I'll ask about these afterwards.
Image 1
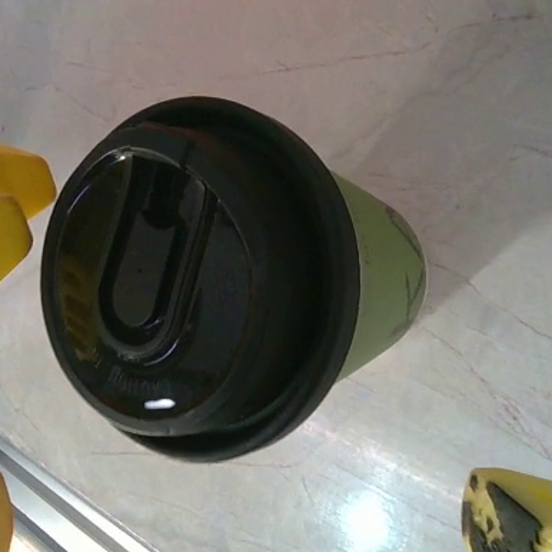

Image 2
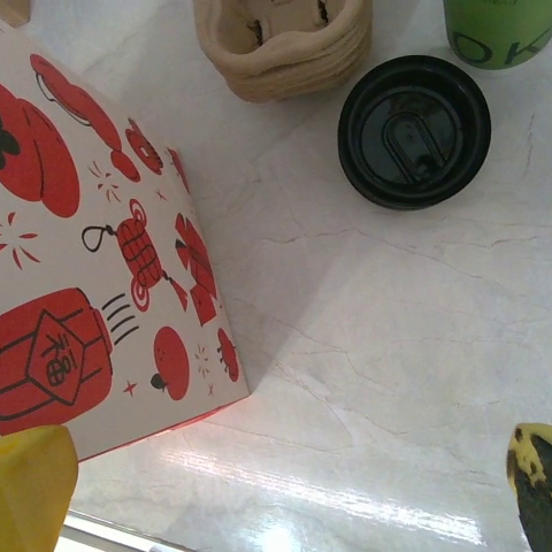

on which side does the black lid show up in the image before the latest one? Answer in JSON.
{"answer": "left"}
